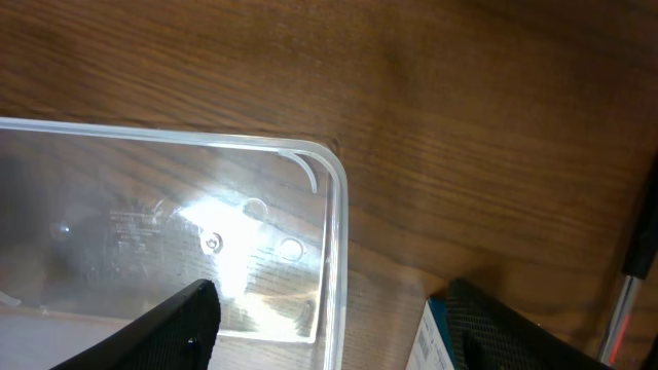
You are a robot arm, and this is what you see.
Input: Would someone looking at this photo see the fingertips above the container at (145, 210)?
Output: No.
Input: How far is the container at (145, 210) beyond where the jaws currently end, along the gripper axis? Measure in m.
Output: The axial distance from the jaws to the container at (145, 210) is 0.146 m.
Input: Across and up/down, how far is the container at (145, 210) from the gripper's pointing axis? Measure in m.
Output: The alignment correction needed for the container at (145, 210) in the tool frame is 0.137 m left and 0.051 m down.
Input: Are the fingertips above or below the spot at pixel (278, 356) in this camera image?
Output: In the camera image, the fingertips are above the spot at pixel (278, 356).
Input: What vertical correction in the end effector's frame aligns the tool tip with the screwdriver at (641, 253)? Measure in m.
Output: In the tool frame, the vertical correction needed to align with the screwdriver at (641, 253) is 0.057 m down.
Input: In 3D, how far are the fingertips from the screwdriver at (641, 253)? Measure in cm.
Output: The gap from the gripper tips to the screwdriver at (641, 253) is around 23.1 cm.
